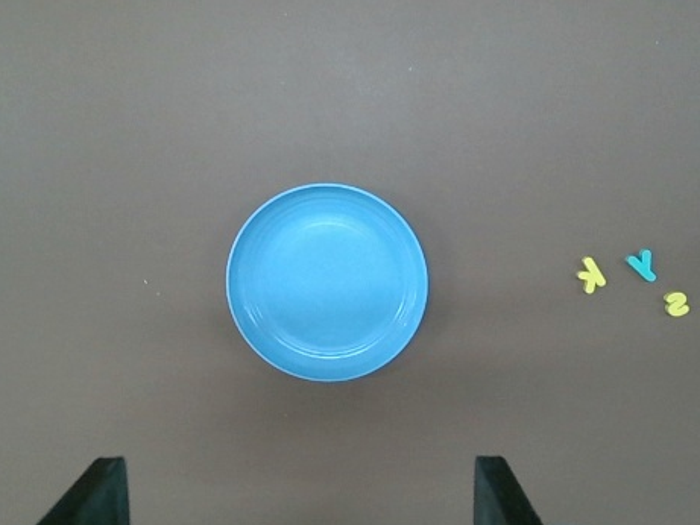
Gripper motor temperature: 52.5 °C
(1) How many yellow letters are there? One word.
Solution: Two
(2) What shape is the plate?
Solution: Round, like a circle.
(3) Measure the straight-line distance from the spot at pixel <324, 326> to the blue plate at <327, 282>. (in inches)
Solution: About 1.8 in
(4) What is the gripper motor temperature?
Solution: The gripper motor temperature is 52.5 °C.
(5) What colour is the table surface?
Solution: The table surface is greyish brown.
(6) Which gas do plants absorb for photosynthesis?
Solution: Carbon dioxide.
(7) Tell me the distance from the viewpoint to the blue plate at <327, 282>. (in inches)
Solution: About 23.5 in
(8) What's the camera depth reading for the spot at pixel <245, 424>? (in inches)
Solution: About 24.7 in
